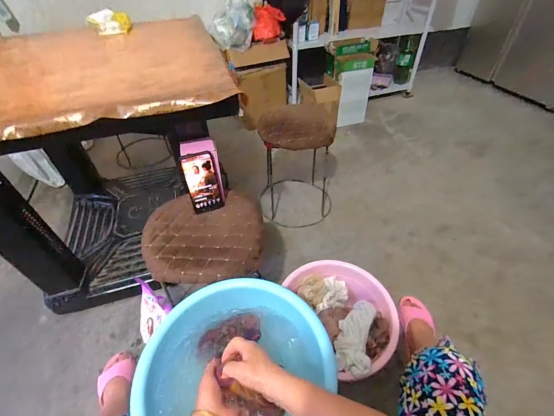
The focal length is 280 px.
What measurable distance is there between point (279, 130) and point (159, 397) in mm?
826

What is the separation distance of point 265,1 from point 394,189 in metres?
1.37

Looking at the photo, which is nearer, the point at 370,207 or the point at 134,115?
the point at 134,115

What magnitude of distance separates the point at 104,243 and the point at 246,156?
100.4 centimetres

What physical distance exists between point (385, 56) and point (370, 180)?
125.5cm

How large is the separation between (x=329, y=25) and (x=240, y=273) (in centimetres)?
189.7

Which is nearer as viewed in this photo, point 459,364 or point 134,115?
point 459,364

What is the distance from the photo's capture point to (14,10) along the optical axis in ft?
4.71

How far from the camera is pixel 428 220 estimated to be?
140.3cm

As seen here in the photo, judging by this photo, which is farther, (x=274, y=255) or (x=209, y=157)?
(x=274, y=255)

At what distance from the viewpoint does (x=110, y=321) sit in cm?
98.8

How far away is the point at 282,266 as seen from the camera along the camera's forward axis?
1.15m

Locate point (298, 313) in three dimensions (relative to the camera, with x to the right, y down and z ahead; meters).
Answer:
(0.044, 0.213, 0.574)

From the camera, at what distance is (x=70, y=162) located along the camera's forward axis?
123.1 centimetres

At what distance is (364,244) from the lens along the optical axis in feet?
4.33

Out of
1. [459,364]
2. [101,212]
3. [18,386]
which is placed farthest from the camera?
[101,212]

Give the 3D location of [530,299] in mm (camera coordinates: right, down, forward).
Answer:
(980, 355, 1101)

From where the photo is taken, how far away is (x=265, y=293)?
61.3cm

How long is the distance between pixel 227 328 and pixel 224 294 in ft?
0.23

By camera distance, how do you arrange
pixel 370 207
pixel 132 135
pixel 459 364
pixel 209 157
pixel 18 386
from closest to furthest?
pixel 459 364
pixel 209 157
pixel 18 386
pixel 370 207
pixel 132 135

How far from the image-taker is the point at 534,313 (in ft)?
3.49

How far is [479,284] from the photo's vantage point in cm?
122.7

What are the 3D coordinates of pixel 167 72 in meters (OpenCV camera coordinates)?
(-0.270, -0.331, 0.697)
